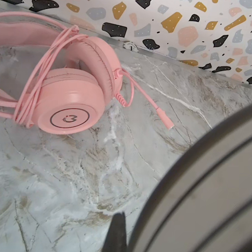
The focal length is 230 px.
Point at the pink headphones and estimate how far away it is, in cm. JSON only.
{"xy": [67, 90], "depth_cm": 28.4}
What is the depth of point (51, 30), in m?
0.366
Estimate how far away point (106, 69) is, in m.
0.330
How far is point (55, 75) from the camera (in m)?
0.287
